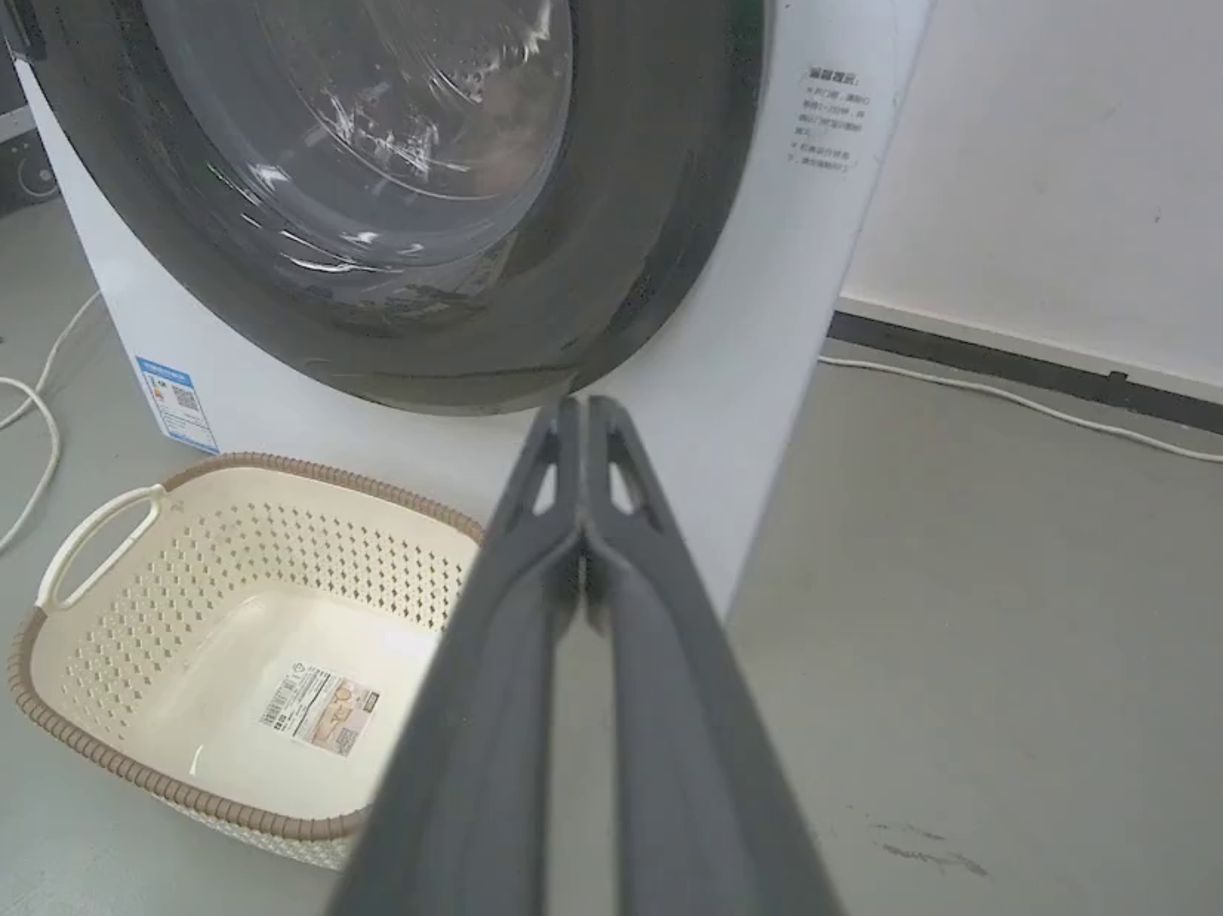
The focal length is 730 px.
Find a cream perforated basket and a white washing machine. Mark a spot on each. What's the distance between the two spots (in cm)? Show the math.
Cream perforated basket: at (216, 669), depth ≈ 60.4 cm
White washing machine: at (467, 96), depth ≈ 43.0 cm
Difference across the image ≈ 47.5 cm
Depth difference = 60.4 - 43.0 = 17.4 cm
Total distance = √(difference across the image² + depth difference²) = √(47.5² + 17.4²) = 50.6 cm
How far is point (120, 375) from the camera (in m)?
0.902
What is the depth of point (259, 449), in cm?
71.1
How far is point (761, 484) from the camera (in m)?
0.490
